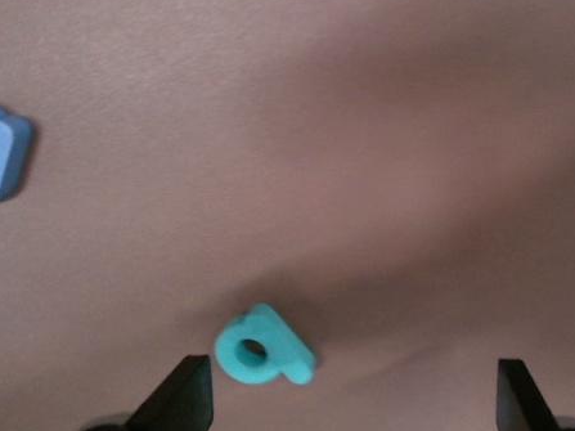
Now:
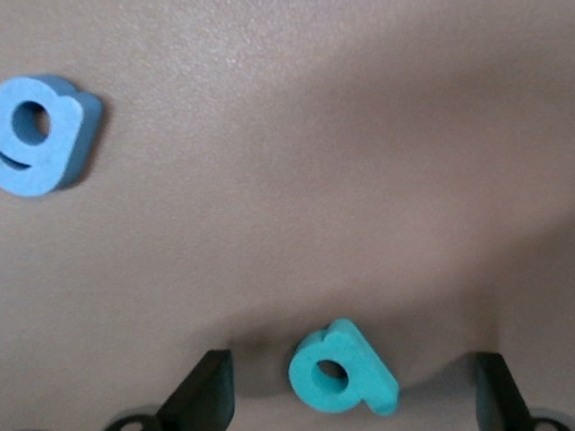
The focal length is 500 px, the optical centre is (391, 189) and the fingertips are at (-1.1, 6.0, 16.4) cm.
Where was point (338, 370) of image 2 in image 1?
[258, 347]
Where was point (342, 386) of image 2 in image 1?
[263, 361]
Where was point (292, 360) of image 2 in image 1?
[216, 341]
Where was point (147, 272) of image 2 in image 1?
[84, 270]
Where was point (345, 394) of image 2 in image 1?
[265, 367]
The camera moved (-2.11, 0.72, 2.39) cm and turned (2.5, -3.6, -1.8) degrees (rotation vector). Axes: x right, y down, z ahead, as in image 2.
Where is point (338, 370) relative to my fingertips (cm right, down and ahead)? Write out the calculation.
In image 1: (258, 347)
Lens distortion: small
With the camera's turn undone = (258, 347) rotated by (-2.5, 3.6, 1.8) degrees = (284, 365)
Shift in x = 284 - 338 = -54 px
Pixels from centre = 284 - 391 = -107 px
Depth = (focal length * move right - pixels from centre * move ahead) / shift = (500 * (-2.11) - (-107) * 2.39) / (-54) = (-1055 - (-255.73)) / (-54) = -799.27 / (-54) = 14.8 cm
Right of the camera = (x - centre x) * depth / focal length = (338 - 391) * 14.8 / 500 = -1.6 cm
Down from the camera = (y - centre y) * depth / focal length = (370 - 189) * 14.8 / 500 = 5.4 cm
Offset = (right, down, depth) - fingertips = (-1.6, 5.4, 14.8) - (-1.1, 6.0, 16.4) = (-0.5, -0.6, -1.6) cm
Between the fingers? yes
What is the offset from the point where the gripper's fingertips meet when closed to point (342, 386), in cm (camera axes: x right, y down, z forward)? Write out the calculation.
In image 1: (263, 361)
Lens distortion: small
With the camera's turn undone = (263, 361) rotated by (-2.5, 3.6, 1.8) degrees = (289, 379)
Shift in x = 289 - 342 = -53 px
Pixels from centre = 289 - 391 = -102 px
Depth = (focal length * move right - pixels from centre * move ahead) / shift = (500 * (-2.11) - (-102) * 2.39) / (-53) = (-1055 - (-243.78)) / (-53) = -811.22 / (-53) = 15.3 cm
Right of the camera = (x - centre x) * depth / focal length = (342 - 391) * 15.3 / 500 = -1.5 cm
Down from the camera = (y - centre y) * depth / focal length = (386 - 189) * 15.3 / 500 = 6.0 cm
Offset = (right, down, depth) - fingertips = (-1.5, 6.0, 15.3) - (-1.1, 6.0, 16.4) = (-0.4, 0.0, -1.1) cm
Between the fingers? yes
